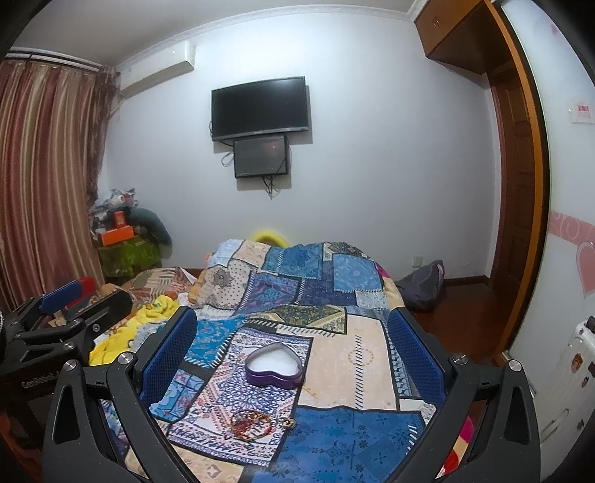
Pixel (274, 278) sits 89.3 centimetres from the camera.
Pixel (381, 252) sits 172.9 centimetres from the camera.
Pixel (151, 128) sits 162.8 centimetres from the camera.
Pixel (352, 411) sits 27.3 centimetres from the camera.
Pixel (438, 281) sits 142.6 centimetres from the camera.
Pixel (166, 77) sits 147.0 centimetres from the camera.
